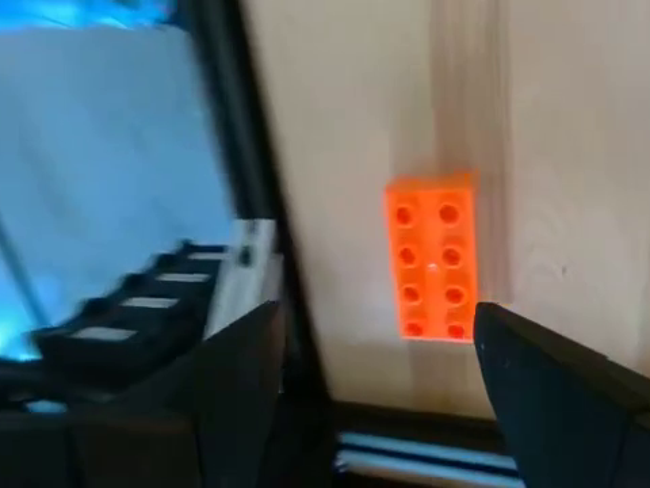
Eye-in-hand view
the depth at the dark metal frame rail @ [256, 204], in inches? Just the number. 8.3
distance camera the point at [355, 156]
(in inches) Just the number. 7.3
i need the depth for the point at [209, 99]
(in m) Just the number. 0.197
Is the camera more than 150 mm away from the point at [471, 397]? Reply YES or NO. YES
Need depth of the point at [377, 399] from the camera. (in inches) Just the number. 9.3
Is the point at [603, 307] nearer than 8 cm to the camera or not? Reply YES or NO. NO
